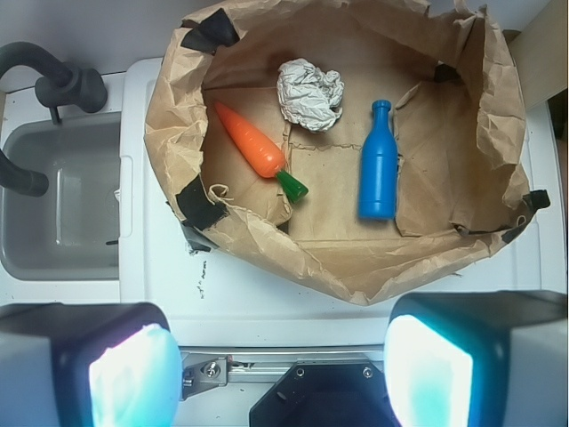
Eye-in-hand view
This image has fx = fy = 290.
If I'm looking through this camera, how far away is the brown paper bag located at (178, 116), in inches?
7.4 inches from the camera.
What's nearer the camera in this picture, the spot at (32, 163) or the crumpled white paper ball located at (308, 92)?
It looks like the crumpled white paper ball located at (308, 92) is nearer.
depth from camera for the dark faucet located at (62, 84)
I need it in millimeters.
The depth is 278 millimeters.
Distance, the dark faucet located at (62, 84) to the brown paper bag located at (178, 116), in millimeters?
Straight line: 187 millimeters.
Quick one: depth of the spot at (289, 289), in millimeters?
I'd say 277 millimeters.
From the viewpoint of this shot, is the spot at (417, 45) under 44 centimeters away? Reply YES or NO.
YES
